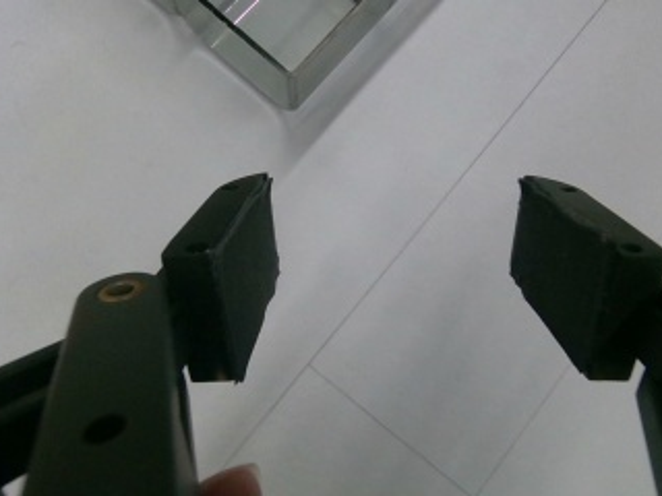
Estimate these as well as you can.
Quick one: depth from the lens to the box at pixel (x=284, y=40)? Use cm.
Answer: 20
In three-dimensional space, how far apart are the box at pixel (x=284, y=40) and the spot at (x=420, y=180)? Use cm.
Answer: 8
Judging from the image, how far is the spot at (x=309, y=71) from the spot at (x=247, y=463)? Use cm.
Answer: 15
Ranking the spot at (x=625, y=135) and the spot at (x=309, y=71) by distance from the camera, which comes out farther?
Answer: spot at (x=625, y=135)
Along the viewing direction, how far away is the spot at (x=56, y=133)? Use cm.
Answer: 19
